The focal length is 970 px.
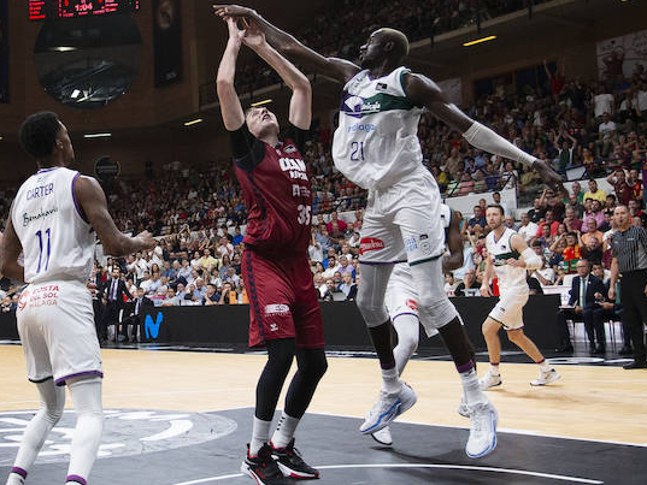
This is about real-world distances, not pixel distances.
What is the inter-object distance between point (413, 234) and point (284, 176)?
1019 millimetres

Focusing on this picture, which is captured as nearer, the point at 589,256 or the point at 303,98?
the point at 303,98

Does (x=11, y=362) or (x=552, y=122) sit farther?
(x=552, y=122)

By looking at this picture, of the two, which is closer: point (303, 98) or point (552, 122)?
point (303, 98)

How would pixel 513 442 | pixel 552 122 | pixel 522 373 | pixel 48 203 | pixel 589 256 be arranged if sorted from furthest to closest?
pixel 552 122 > pixel 589 256 > pixel 522 373 > pixel 513 442 > pixel 48 203

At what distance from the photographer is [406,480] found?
17.7 feet

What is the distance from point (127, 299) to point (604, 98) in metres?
11.7

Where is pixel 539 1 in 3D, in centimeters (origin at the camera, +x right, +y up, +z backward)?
(516, 590, -2433)

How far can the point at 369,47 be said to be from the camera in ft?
19.9

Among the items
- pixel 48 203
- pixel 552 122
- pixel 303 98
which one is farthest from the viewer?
pixel 552 122

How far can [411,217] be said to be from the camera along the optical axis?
594 cm

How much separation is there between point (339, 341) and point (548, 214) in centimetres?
463

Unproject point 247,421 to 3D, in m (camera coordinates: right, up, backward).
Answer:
(-0.62, -1.42, -7.86)

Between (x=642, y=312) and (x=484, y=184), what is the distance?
1016cm

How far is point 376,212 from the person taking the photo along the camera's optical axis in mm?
6085

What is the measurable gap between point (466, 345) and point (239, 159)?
5.75ft

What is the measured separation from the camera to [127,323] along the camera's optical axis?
22.6m

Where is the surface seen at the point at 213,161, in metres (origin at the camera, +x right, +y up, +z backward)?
(-3.95, 2.90, -34.47)

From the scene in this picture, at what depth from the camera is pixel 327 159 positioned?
28.6 meters

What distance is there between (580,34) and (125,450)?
2249 centimetres

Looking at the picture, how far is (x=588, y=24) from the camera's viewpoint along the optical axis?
26.1 m

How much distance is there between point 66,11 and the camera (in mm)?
29138

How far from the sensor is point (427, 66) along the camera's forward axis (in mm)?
28750
